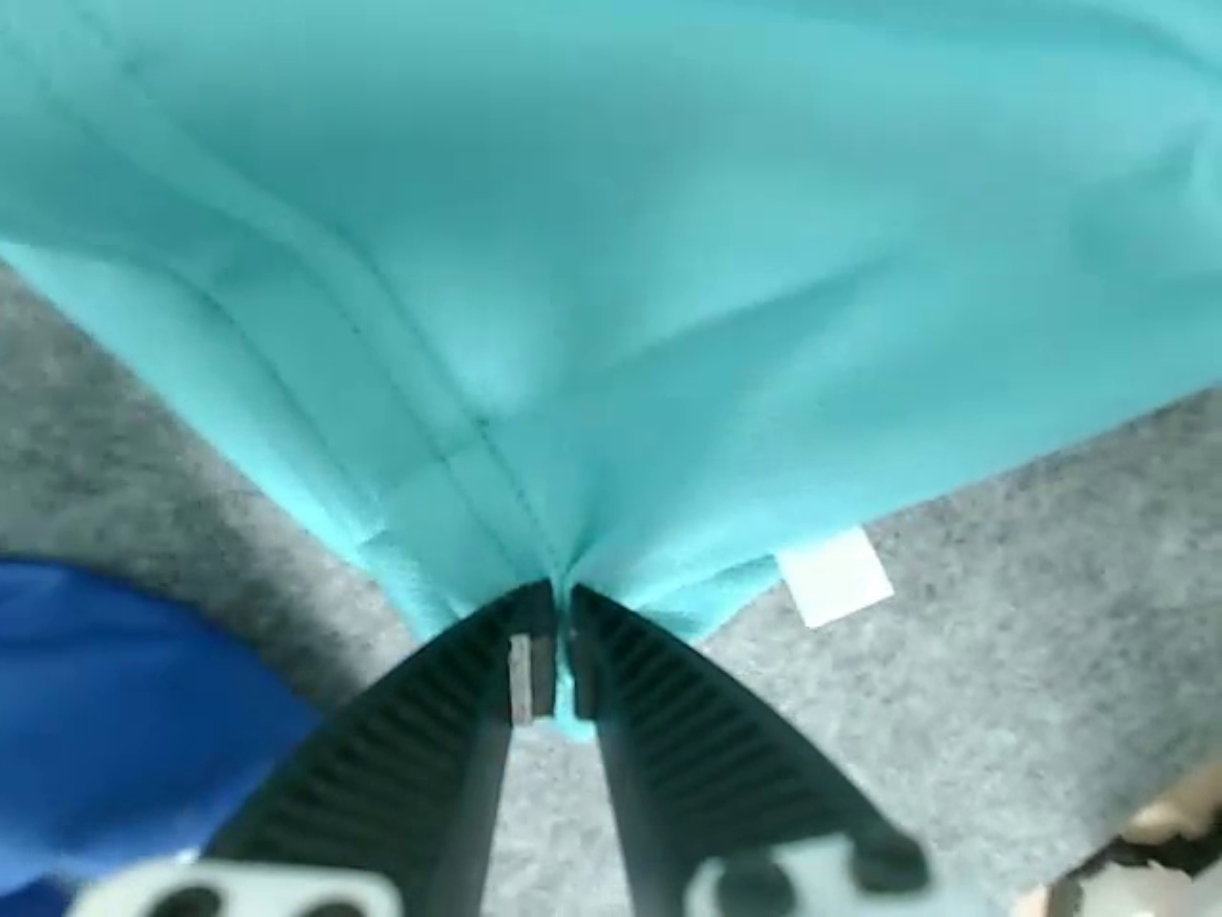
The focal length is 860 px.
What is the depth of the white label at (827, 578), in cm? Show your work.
Real size ≈ 1.8 cm
Edge pixels: (790, 594), (879, 557)
Size in the image = √((879 - 790)² + (594 - 557)²) = 96 px
Depth = focal length · real size / size in the image = 860 · 1.8 / 96 = 16.1 cm
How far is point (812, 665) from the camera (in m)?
0.170
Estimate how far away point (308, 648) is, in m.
0.145
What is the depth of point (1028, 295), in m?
0.129
